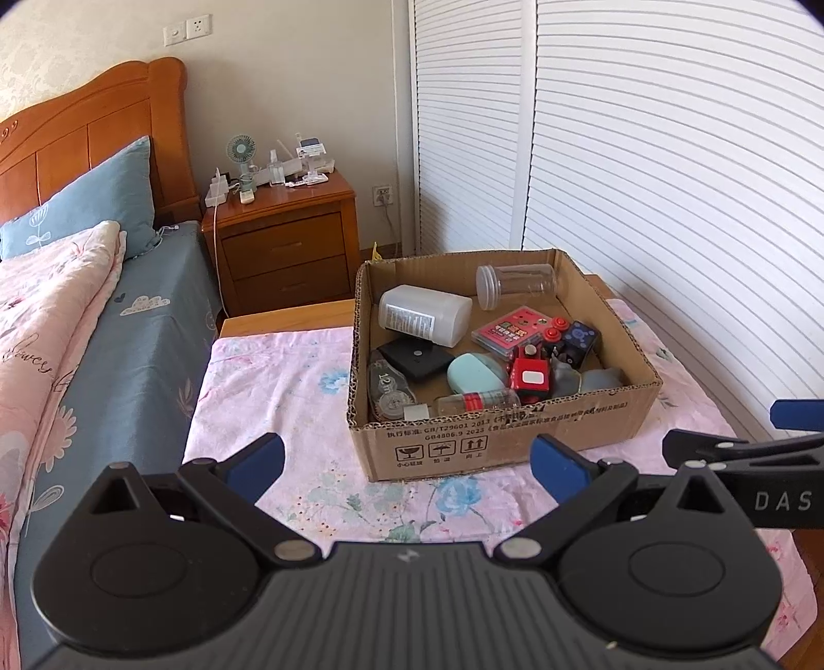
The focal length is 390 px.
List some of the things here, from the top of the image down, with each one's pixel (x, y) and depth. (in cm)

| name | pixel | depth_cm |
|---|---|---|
| green fan | [240, 149] | 104.6 |
| clear plastic bottle | [276, 168] | 114.0 |
| wooden nightstand | [288, 247] | 110.6 |
| clear plastic jar | [492, 282] | 42.2 |
| white plastic bottle | [441, 318] | 37.0 |
| red game console | [524, 325] | 40.1 |
| red toy robot | [530, 377] | 29.9 |
| pink blanket | [293, 385] | 38.9 |
| clear plastic bottle | [505, 398] | 29.1 |
| cardboard box | [475, 441] | 27.2 |

